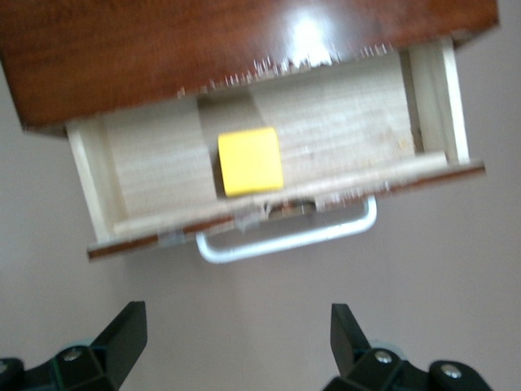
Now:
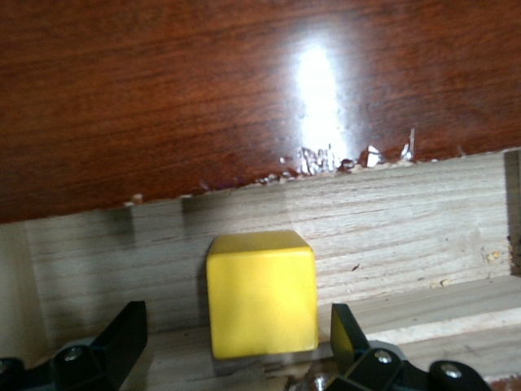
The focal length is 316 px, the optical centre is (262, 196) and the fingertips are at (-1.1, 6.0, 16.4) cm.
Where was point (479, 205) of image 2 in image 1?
[389, 109]
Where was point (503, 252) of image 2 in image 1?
[408, 139]
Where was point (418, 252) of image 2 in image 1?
[351, 143]
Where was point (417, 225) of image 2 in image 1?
[349, 125]
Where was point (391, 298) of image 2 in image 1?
[335, 172]
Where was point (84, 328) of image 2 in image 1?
[148, 204]
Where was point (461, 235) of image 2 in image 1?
[379, 131]
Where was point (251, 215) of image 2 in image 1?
[243, 126]
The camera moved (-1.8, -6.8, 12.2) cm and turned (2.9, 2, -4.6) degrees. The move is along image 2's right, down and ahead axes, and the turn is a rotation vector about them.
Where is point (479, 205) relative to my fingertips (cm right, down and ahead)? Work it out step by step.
In image 1: (389, 109)
Lens distortion: small
Without the rotation = (389, 109) rotated by (-2.9, -2, 4.6) degrees = (381, 137)
Shift in x = 381 - 479 = -98 px
Pixels from centre = 381 - 262 = 119 px
Depth = (focal length * move right - pixels from centre * move ahead) / shift = (316 * (-1.8) - 119 * 12.2) / (-98) = (-568.8 - 1451.8) / (-98) = -2020.6 / (-98) = 20.6 cm
Right of the camera: about 14.3 cm
Down from the camera: about 0.6 cm
From the fingertips = (right, down, depth) - fingertips = (14.3, 0.6, 20.6) - (-1.1, 6.0, 16.4) = (15.4, -5.4, 4.2) cm
If I closed now, would that point be between the fingertips? no
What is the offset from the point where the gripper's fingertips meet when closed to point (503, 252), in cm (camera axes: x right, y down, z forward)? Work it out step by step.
In image 1: (408, 139)
Lens distortion: small
Without the rotation = (408, 139) rotated by (-2.9, -2, 4.6) degrees = (397, 167)
Shift in x = 397 - 503 = -106 px
Pixels from centre = 397 - 262 = 135 px
Depth = (focal length * move right - pixels from centre * move ahead) / shift = (316 * (-1.8) - 135 * 12.2) / (-106) = (-568.8 - 1647) / (-106) = -2215.8 / (-106) = 20.9 cm
Right of the camera: about 16.1 cm
Down from the camera: about 3.7 cm
From the fingertips = (right, down, depth) - fingertips = (16.1, 3.7, 20.9) - (-1.1, 6.0, 16.4) = (17.2, -2.3, 4.5) cm
If I closed now, would that point be between the fingertips? no
